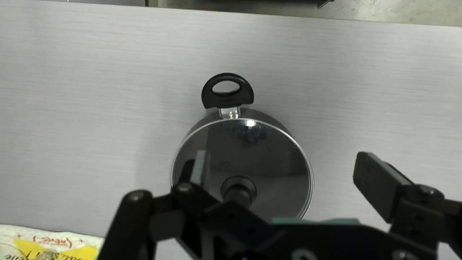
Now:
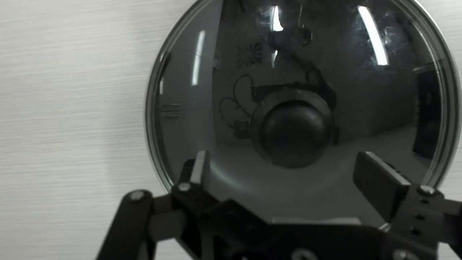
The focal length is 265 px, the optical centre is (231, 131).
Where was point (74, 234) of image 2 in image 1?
[110, 208]
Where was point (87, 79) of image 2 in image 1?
[131, 122]
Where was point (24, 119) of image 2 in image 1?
[86, 138]
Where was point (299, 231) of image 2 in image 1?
on the gripper
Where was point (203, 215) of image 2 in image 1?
on the gripper
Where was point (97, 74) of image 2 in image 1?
[138, 121]
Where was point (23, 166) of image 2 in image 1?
[82, 165]
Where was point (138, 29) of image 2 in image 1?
[167, 100]
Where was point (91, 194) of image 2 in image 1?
[124, 187]
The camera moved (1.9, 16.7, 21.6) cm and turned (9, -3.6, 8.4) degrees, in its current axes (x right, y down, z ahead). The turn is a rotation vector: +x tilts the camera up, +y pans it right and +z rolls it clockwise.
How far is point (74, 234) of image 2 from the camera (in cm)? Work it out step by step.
In image 1: (110, 208)
Lens distortion: small
Corrected for the turn = (110, 208) rotated by (-9, 3.6, -8.4) degrees = (138, 270)
Shift in x = 138 - 74 = 64 px
Pixels from centre = 138 - 231 = -93 px
Depth = (focal length * move right - pixels from centre * move ahead) / shift = (265 * 1.9 - (-93) * 21.6) / 64 = (503.5 - (-2008.8)) / 64 = 2512.3 / 64 = 39.3 cm
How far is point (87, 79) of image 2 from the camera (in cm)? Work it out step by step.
In image 1: (131, 122)
Lens distortion: small
Corrected for the turn = (131, 122) rotated by (-9, 3.6, -8.4) degrees = (151, 177)
Shift in y = 177 - 79 = 98 px
Pixels from centre = 177 - 131 = 46 px
Depth = (focal length * move down - pixels from centre * move ahead) / shift = (265 * 16.7 - 46 * 21.6) / 98 = (4425.5 - 993.6) / 98 = 3431.9 / 98 = 35.0 cm
